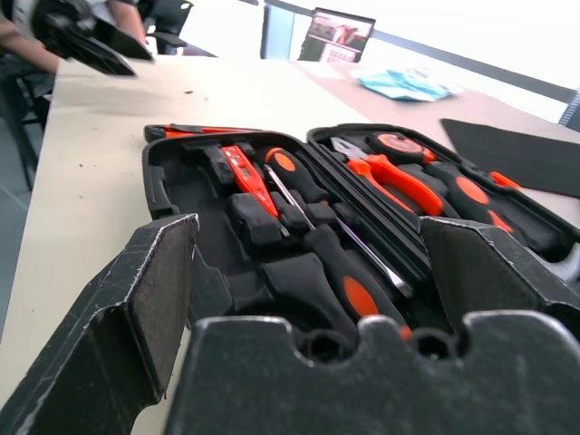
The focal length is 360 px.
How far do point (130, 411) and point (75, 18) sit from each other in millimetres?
443

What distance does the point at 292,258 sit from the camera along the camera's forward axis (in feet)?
0.686

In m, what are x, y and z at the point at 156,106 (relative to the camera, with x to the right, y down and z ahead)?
(-0.160, -0.130, 0.434)

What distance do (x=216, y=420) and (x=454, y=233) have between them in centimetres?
6.8

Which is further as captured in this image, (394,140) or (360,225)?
(394,140)

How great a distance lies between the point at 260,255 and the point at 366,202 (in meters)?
0.092

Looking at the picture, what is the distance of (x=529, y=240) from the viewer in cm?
26.3

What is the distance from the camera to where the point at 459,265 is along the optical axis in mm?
83

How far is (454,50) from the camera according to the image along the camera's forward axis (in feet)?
3.107

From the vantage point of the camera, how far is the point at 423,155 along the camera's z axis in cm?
35.5

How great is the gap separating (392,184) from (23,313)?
0.902 feet

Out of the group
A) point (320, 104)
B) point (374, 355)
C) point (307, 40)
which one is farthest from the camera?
point (307, 40)

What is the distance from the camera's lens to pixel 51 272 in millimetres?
209

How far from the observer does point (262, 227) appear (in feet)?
0.761

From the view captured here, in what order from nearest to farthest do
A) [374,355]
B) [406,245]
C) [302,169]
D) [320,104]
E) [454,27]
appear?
[374,355]
[406,245]
[302,169]
[320,104]
[454,27]

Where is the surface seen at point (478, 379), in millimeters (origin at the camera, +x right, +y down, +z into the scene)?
(23, 20, 43)

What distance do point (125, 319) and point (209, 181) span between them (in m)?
0.245

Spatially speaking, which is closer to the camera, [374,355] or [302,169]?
[374,355]

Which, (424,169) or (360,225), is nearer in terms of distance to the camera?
(360,225)

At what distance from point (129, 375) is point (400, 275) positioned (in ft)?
0.617

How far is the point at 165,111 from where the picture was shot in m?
0.425

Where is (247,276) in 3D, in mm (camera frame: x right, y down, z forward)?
(-23, 36, 204)

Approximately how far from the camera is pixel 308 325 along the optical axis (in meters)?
0.182
